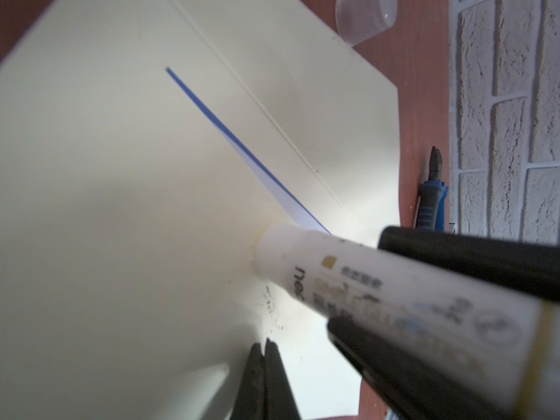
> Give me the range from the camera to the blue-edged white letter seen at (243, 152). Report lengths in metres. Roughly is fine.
around 0.09m
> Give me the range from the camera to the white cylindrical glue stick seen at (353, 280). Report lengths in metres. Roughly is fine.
around 0.06m
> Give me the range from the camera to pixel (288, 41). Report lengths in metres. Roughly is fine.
around 0.11m
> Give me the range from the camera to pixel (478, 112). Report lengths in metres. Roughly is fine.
around 0.46m
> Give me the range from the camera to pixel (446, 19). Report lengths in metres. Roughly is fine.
around 0.39m
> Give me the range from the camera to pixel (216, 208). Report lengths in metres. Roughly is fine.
around 0.08m
